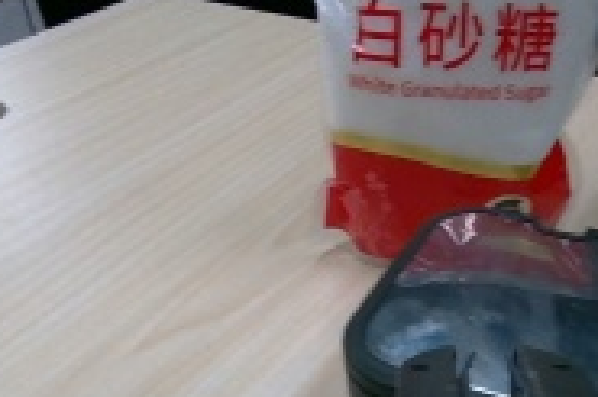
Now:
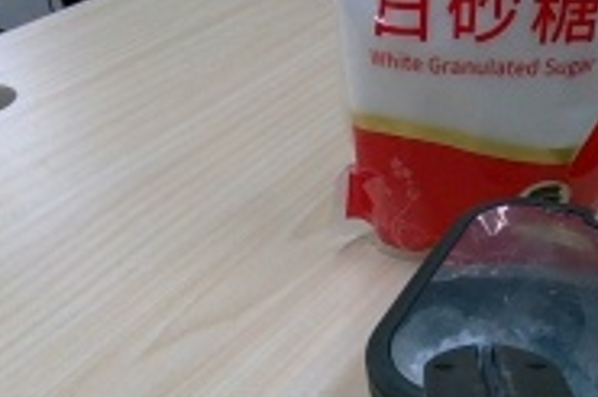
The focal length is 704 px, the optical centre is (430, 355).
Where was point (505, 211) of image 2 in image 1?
[472, 222]
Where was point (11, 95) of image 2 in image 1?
[2, 109]
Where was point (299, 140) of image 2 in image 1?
[280, 156]
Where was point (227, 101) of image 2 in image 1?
[212, 119]
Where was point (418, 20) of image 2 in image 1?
[392, 49]
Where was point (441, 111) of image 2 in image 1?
[412, 130]
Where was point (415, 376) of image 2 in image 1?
[385, 351]
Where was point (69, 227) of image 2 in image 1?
[61, 234]
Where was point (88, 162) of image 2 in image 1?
[79, 174]
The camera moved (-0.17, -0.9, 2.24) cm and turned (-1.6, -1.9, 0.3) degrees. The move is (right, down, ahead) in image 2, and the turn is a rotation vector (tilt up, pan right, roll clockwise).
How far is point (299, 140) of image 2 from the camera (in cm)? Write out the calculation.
Match in image 1: (280, 156)
Lens distortion: small
Without the rotation = (280, 156) rotated by (1.6, 1.9, -0.3) degrees = (302, 137)
Disparity in x = 302 − 299 = 3 px, too small to triangulate
Estimated depth ≈ 38.0 cm
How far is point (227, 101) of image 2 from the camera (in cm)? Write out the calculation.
Match in image 1: (212, 119)
Lens distortion: small
Without the rotation = (212, 119) rotated by (1.6, 1.9, -0.3) degrees = (234, 100)
Disparity in x = 234 − 227 = 7 px, too small to triangulate
Estimated depth ≈ 41.6 cm
